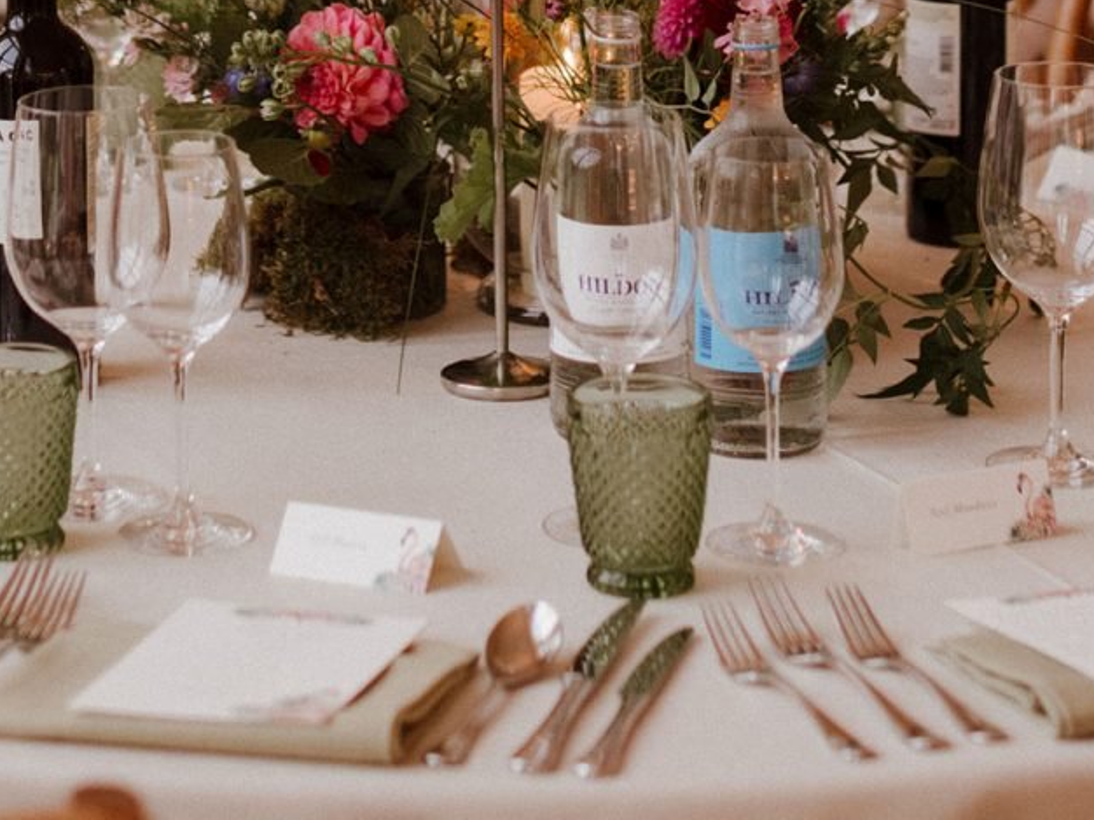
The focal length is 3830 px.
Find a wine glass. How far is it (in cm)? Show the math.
Location: (84, 245)
Edges: (77, 84), (102, 518)
Size in pixels = sqrt((102 - 77)^2 + (518 - 84)^2) = 435 px
Real size: about 23.4 cm
Distance from the camera = focal length * real size / size in pixels = 3830 * 23.4 / 435 = 206.0 cm
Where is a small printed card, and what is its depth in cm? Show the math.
Location: (249, 665)
Edges: (70, 703), (415, 640)
Size in pixels = sqrt((415 - 70)^2 + (703 - 640)^2) = 351 px
Real size: about 17.0 cm
Distance from the camera = focal length * real size / size in pixels = 3830 * 17.0 / 351 = 185.5 cm
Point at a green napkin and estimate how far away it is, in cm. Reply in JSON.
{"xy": [329, 740], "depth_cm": 179.8}
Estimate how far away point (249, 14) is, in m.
2.371
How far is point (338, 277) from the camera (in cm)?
239.3
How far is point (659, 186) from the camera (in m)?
2.056
